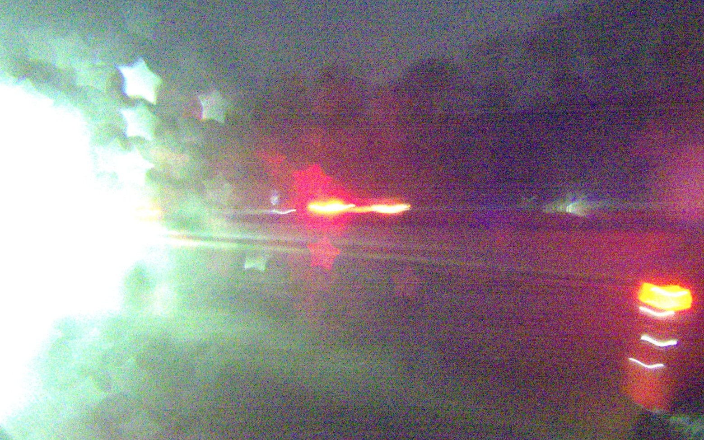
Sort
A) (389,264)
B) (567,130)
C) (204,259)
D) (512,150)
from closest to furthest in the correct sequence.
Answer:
(389,264)
(204,259)
(567,130)
(512,150)

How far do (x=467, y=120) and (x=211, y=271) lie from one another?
171 ft

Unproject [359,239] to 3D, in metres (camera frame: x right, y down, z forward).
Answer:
(0.22, 0.58, 13.69)

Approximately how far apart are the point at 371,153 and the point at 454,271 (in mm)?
49343

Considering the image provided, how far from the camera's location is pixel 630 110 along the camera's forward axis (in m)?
46.1

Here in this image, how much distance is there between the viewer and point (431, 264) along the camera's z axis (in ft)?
38.8

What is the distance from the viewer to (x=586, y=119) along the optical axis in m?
48.8

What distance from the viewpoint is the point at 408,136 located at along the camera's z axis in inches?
2516

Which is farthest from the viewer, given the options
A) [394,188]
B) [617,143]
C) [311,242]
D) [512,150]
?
[394,188]

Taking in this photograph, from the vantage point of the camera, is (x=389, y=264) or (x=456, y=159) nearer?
(x=389, y=264)

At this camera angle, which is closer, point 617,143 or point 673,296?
point 673,296

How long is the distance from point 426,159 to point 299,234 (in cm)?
3719

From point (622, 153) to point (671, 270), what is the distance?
38.6 metres

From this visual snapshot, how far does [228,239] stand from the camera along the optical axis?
18.3 meters

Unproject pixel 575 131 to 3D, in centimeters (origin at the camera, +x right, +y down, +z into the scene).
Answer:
(2079, -804, 4204)

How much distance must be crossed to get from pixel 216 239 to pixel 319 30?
18.6 meters

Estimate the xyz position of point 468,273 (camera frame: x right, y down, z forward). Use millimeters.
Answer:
(2541, 1151, 9974)

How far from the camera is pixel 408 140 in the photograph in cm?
6393

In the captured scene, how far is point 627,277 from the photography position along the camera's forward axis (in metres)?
2.97

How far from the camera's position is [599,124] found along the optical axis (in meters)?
40.8

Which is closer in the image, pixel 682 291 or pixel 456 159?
pixel 682 291

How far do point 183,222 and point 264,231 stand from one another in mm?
7320

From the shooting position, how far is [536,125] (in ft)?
171
